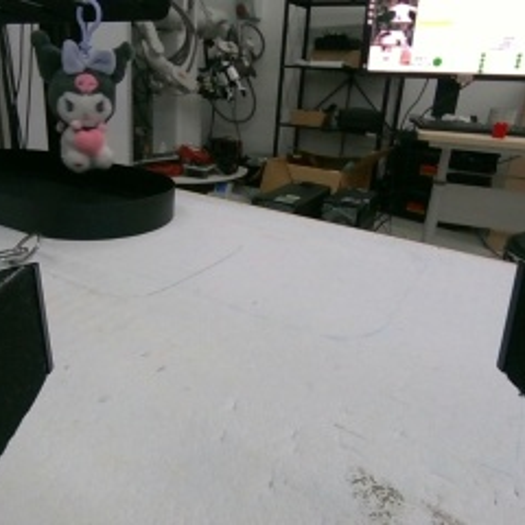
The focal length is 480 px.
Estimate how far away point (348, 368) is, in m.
0.231
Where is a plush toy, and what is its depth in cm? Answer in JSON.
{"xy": [82, 71], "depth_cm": 44.3}
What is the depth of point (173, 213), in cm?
46.3
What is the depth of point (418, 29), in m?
1.492
